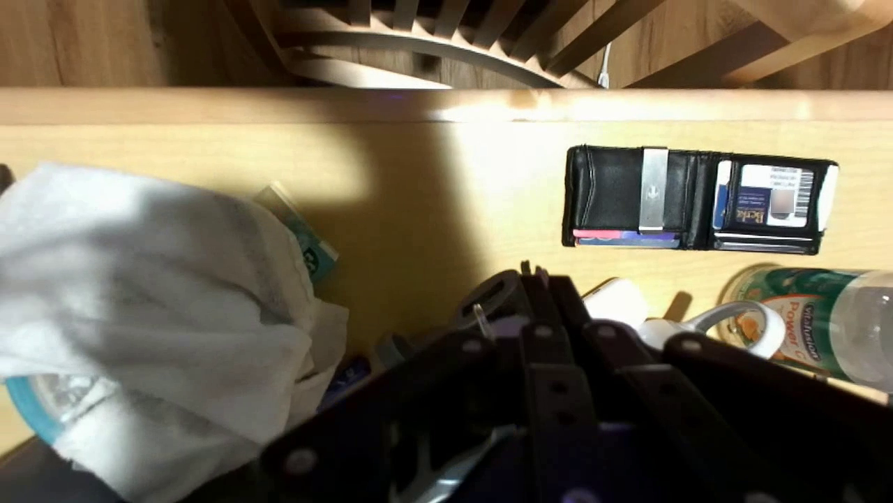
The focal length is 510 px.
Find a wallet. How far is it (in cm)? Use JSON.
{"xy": [652, 196], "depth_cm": 41.4}
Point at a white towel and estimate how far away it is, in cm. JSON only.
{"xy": [159, 301], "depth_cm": 27.5}
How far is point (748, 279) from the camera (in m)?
0.440
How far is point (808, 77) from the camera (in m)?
1.316
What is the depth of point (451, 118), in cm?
39.2
